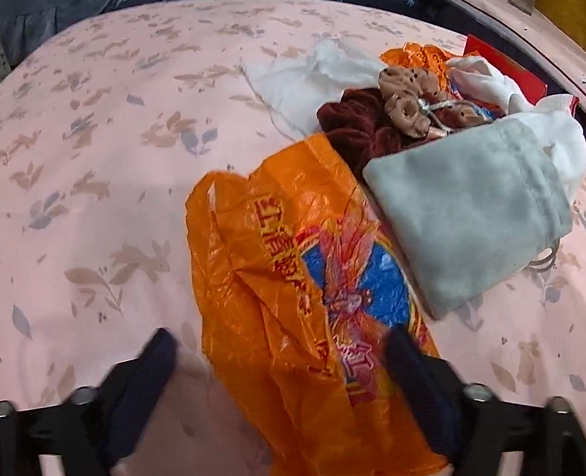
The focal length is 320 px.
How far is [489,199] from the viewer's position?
4.94 inches

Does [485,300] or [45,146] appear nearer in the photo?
[485,300]

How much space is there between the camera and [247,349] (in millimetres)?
96

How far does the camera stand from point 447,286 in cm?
12.6

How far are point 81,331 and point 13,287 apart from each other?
0.053 m

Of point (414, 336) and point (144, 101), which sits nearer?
point (414, 336)

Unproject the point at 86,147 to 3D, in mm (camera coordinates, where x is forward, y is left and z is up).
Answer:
(163, 127, 57)

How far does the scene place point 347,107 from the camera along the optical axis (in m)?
0.158

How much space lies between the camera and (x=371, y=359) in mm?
113

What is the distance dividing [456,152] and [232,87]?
0.488 feet

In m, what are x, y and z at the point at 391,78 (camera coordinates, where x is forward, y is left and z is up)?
(0.154, -0.055, 0.086)

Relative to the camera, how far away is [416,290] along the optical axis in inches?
5.23

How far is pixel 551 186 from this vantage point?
0.392 ft

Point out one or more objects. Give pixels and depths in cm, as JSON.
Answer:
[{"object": "dark red scrunchie", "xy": [356, 127], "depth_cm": 15.3}, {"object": "orange plastic bag", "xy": [303, 320], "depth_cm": 10.2}, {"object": "pink flowered bedspread", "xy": [43, 226], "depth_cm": 13.3}]

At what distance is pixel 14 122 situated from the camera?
184 mm

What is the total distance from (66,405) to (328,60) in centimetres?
21.7

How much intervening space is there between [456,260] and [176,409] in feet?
0.417

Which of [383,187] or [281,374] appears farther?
[383,187]
